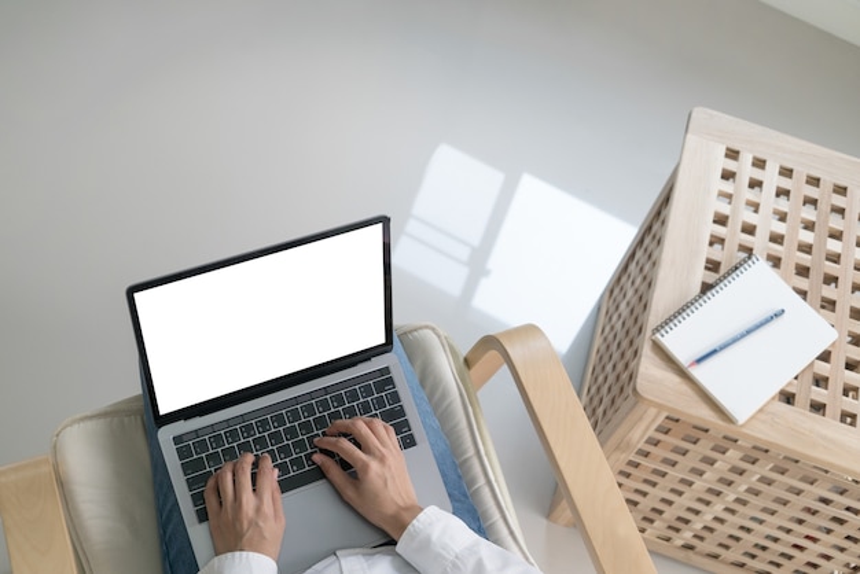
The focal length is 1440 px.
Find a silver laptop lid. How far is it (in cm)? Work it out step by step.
Location: (264, 320)
Edge pixels: (143, 364), (388, 273)
Size in the image = √((388 - 143)² + (364 - 273)²) = 261 px
Actual size ≈ 29.9 cm
Depth = focal length · actual size / size in the image = 1440 · 29.9 / 261 = 165.0 cm
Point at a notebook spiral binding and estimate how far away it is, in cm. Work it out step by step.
Location: (704, 297)
Edge pixels: (655, 335), (757, 256)
Size in the image = √((757 - 655)² + (335 - 256)²) = 129 px
Actual size ≈ 15.6 cm
Depth = focal length · actual size / size in the image = 1440 · 15.6 / 129 = 174.1 cm
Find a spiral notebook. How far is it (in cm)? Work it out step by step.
Location: (745, 337)
Edge pixels: (675, 360), (819, 315)
Size in the image = √((819 - 675)² + (360 - 315)²) = 151 px
Actual size ≈ 18.2 cm
Depth = focal length · actual size / size in the image = 1440 · 18.2 / 151 = 173.6 cm
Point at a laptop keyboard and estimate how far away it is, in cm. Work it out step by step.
Location: (289, 431)
Edge pixels: (184, 467), (399, 396)
Size in the image = √((399 - 184)² + (467 - 396)²) = 226 px
Actual size ≈ 26.5 cm
Depth = focal length · actual size / size in the image = 1440 · 26.5 / 226 = 168.8 cm
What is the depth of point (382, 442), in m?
1.683
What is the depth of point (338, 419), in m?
1.705
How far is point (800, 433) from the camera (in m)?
1.683
